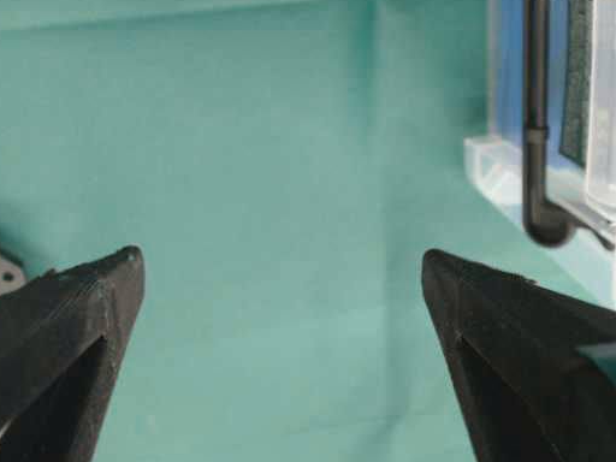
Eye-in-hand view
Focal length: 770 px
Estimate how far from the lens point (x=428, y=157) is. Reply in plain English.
Seen from the camera, point (x=428, y=157) lies at a depth of 40.5 centimetres.
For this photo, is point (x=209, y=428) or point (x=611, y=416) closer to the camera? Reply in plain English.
Between point (x=209, y=428) and point (x=611, y=416), the one closer to the camera is point (x=611, y=416).
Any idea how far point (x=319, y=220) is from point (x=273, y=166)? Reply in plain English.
The segment joining point (x=319, y=220) and point (x=273, y=166) has a length of 4.0 centimetres.
